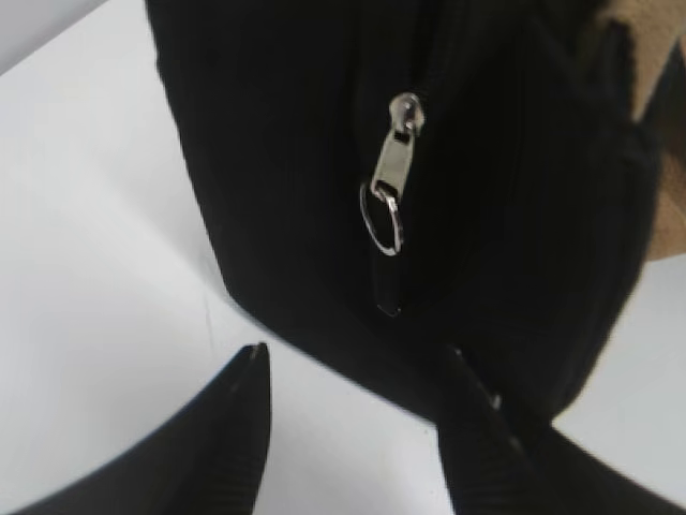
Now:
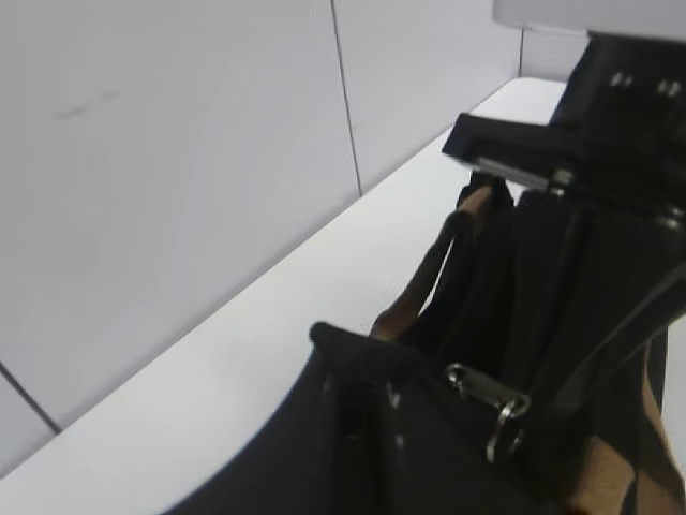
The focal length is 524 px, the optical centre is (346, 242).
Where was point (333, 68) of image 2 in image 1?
out of view
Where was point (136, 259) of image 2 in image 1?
out of view
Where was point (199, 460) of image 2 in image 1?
[91, 163]
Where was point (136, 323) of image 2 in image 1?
out of view
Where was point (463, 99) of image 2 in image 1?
out of view
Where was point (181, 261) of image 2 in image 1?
out of view
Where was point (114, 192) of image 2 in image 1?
out of view
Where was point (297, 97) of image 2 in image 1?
out of view
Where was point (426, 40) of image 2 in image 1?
out of view
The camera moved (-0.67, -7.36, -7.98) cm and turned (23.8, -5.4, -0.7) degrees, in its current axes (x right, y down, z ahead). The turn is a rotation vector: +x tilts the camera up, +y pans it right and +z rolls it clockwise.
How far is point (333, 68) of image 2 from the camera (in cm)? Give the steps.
Same point in image 1: out of view, so can't triangulate
Depth by eye: about 50.6 cm
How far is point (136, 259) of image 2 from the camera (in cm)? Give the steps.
Same point in image 1: out of view, so can't triangulate
Depth by eye: about 41.9 cm
